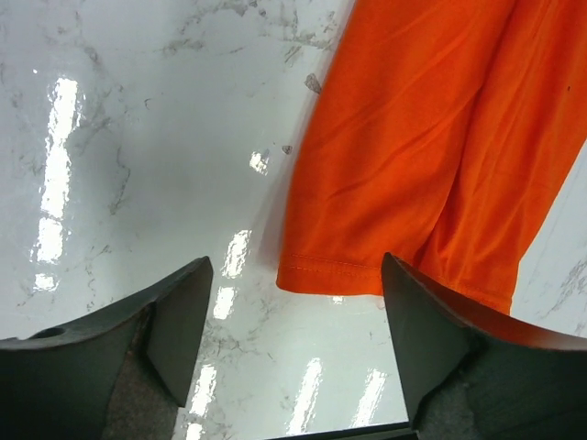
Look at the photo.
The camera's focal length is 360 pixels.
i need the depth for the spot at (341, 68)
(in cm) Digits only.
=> 17.2
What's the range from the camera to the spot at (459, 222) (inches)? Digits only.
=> 8.1
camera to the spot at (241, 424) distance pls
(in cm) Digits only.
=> 22.1
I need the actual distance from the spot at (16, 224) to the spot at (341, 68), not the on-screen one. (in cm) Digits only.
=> 15.6
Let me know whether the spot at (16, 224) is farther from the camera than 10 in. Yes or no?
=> no
